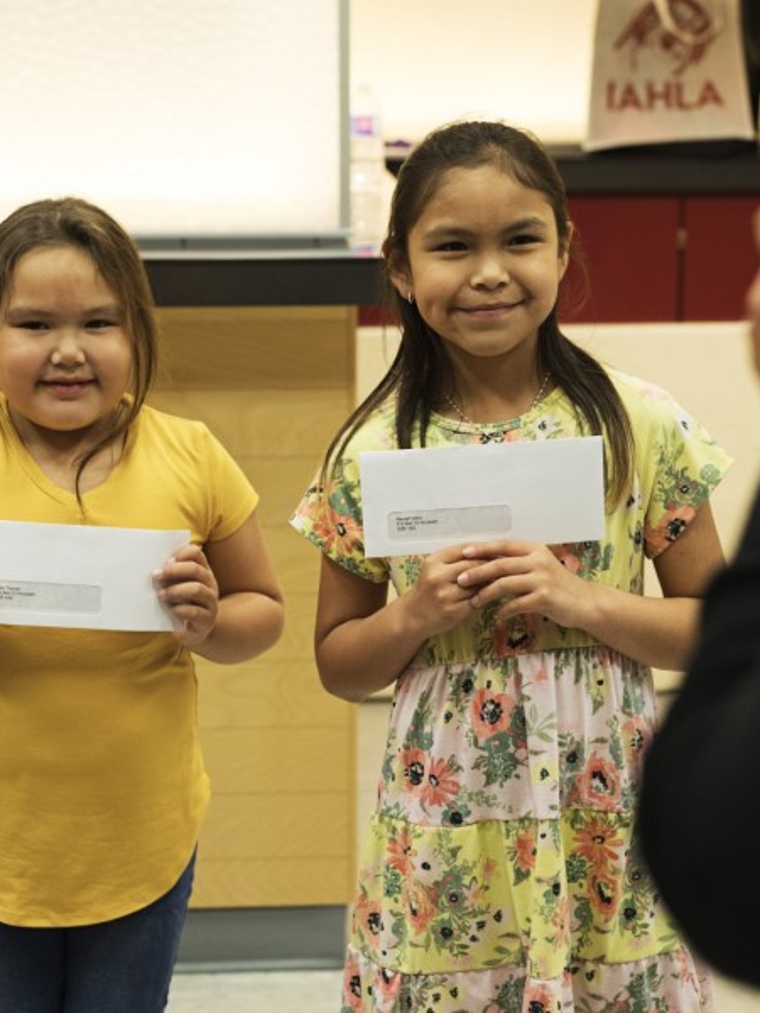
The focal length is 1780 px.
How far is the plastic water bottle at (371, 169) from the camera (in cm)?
372.9
